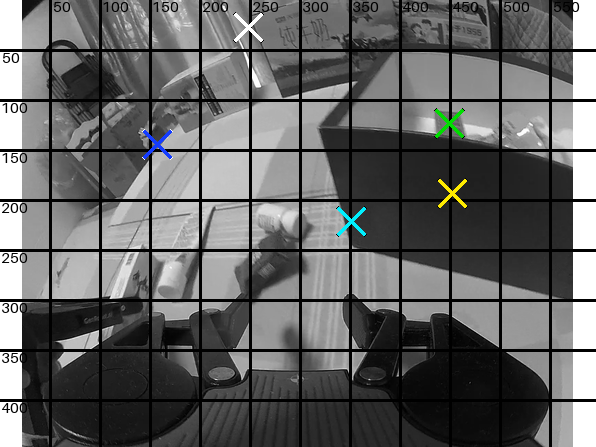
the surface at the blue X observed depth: 40.0 in
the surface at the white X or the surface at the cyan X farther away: the surface at the white X
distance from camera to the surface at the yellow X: 4.9 in
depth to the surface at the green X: 8.1 in
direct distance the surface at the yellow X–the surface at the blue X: 48.3 in
